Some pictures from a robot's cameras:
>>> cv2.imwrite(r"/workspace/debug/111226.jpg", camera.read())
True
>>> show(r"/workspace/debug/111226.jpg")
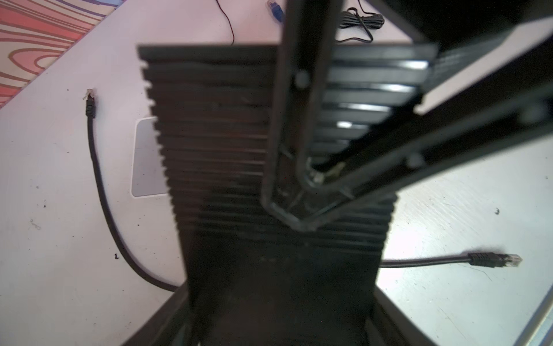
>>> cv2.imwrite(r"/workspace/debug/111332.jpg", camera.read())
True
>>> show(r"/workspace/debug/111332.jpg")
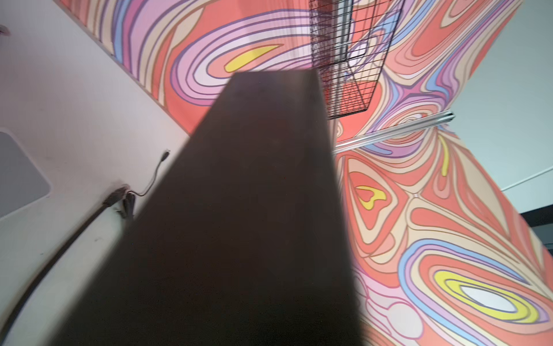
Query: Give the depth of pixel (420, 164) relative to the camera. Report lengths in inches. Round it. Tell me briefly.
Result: The image puts pixel (420, 164) at a depth of 30 inches.
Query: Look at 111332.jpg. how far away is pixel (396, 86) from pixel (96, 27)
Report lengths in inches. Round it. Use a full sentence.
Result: Taking depth into account, pixel (96, 27) and pixel (396, 86) are 31 inches apart.
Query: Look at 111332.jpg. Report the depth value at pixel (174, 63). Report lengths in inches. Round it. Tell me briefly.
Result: The scene depth at pixel (174, 63) is 17 inches.
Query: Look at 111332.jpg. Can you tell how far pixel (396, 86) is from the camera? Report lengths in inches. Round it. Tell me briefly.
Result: The camera is separated from pixel (396, 86) by 25 inches.
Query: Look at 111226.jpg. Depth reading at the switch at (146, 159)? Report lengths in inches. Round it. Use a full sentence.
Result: The switch at (146, 159) appears at a camera distance of 10 inches.
